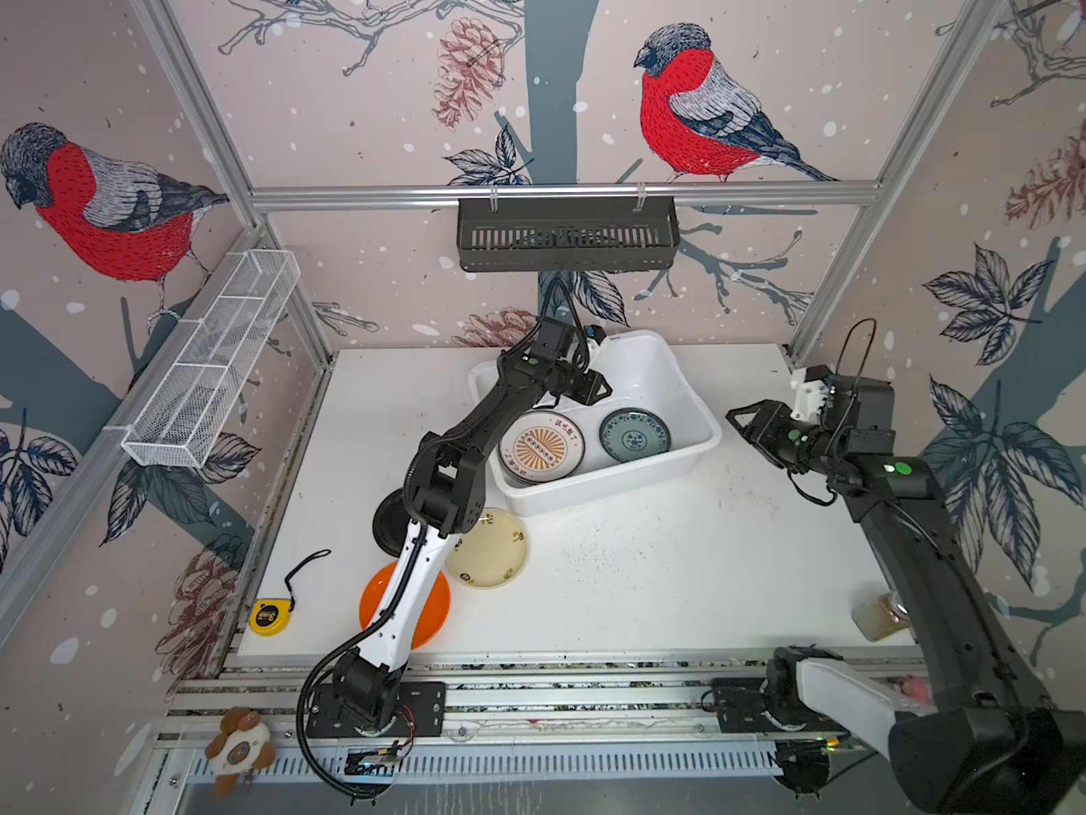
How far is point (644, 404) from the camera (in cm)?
112.3
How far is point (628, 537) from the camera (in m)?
0.926
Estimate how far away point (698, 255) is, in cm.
107.7
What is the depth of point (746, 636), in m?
0.815
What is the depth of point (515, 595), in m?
0.865
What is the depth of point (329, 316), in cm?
119.8
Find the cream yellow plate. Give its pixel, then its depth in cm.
(491, 555), 90.0 cm
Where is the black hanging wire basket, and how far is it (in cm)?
(494, 233), 95.6 cm
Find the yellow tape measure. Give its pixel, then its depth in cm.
(268, 617), 82.1 cm
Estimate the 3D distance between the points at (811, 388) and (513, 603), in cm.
58.7
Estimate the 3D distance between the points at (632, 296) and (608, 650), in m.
0.753
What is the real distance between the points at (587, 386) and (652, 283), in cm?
36.1
